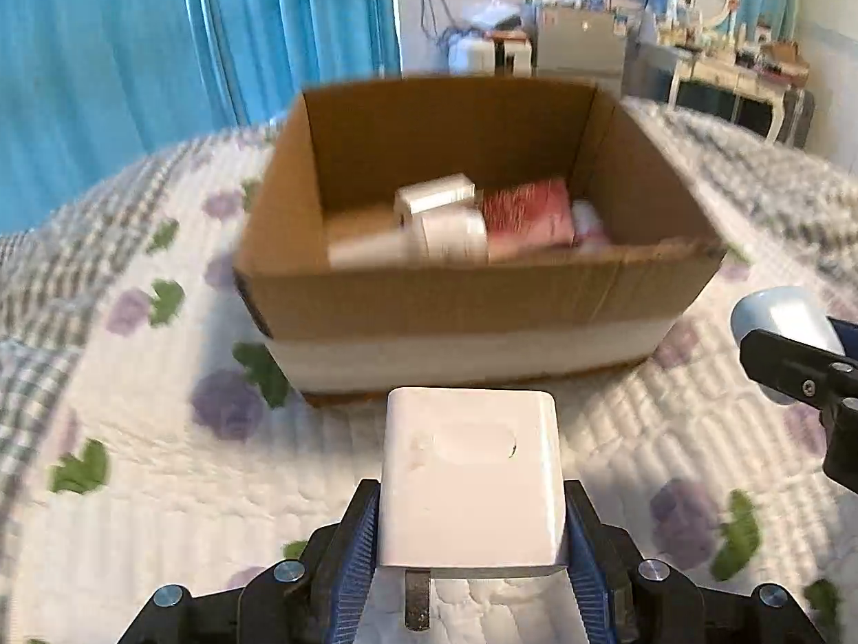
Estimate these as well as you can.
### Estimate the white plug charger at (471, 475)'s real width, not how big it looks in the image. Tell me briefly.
Best guess: 0.043 m.

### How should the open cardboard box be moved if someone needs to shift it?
Keep it upright and support it from both sides so the loose items inside don't spill out.

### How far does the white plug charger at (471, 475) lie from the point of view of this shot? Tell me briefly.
The white plug charger at (471, 475) sits about 0.096 m away.

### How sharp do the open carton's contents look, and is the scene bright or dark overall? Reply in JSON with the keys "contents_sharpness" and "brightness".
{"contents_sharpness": "blurry", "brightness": "bright"}

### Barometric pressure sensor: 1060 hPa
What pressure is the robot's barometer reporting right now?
The barometer is reporting 1060 hPa.

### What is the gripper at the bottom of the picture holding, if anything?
It is holding a white, squarish object with rounded corners between its two fingers.

